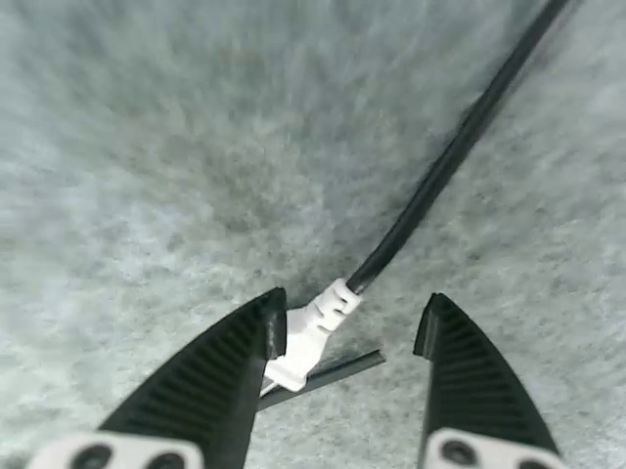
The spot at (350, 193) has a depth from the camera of 12.0 centimeters.
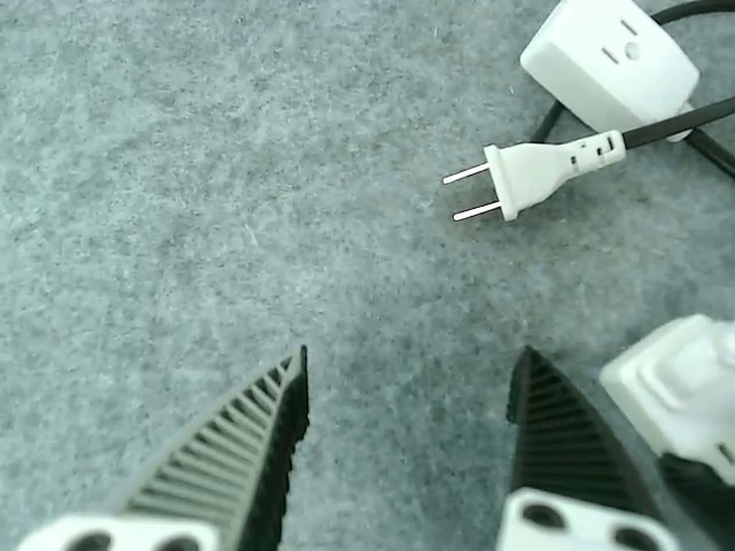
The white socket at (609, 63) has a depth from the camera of 15.5 centimeters.
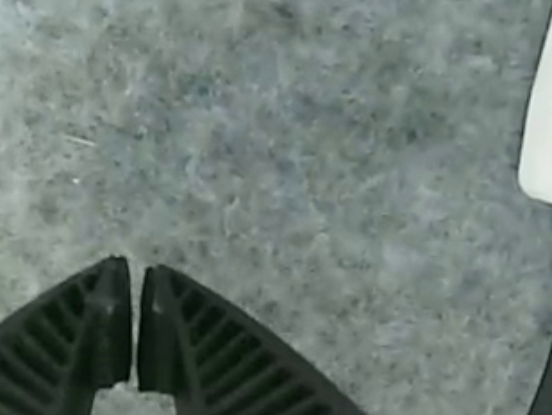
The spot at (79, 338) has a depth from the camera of 10.9 centimeters.
